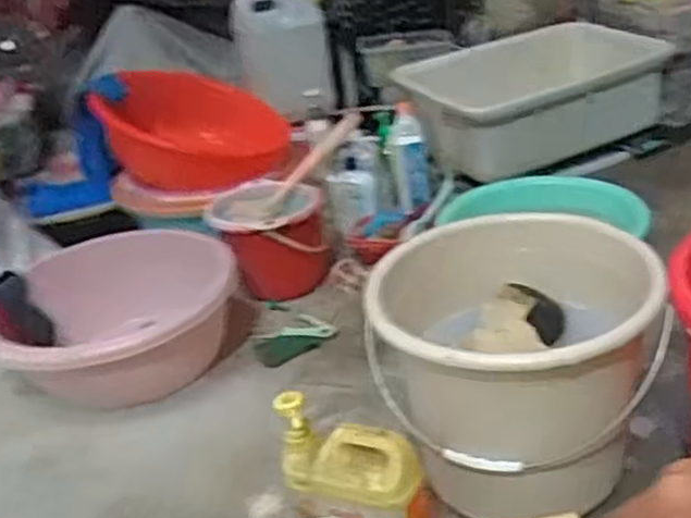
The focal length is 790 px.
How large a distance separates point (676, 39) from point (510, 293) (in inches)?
47.32

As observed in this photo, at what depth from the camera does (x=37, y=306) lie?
140.1 cm

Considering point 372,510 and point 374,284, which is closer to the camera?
point 372,510

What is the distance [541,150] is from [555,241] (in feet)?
2.916

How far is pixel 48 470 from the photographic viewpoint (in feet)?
3.954

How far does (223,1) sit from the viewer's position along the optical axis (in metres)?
1.905

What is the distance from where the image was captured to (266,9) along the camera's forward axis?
1837 mm

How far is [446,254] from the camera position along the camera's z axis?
100.7 cm

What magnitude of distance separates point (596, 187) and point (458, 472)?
2.515 ft

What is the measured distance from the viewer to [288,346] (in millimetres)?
1373

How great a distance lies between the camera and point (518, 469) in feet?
2.699

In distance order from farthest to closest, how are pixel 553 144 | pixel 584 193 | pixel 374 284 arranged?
pixel 553 144
pixel 584 193
pixel 374 284

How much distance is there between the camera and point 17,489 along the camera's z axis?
1.173 metres

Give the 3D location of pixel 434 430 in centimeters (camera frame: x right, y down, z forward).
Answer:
(9.9, 18.6, 84.5)

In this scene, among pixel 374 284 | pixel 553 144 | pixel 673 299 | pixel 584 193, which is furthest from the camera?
pixel 553 144

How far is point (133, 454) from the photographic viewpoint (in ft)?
4.036

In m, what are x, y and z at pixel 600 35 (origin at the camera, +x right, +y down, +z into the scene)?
(0.634, -0.551, 1.935)

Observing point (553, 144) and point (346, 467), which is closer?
point (346, 467)

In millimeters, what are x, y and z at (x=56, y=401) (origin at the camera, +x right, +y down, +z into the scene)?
(-425, 224, 1312)

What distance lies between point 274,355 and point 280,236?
20.4 cm

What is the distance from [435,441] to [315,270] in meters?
0.643

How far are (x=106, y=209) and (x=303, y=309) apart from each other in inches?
20.61
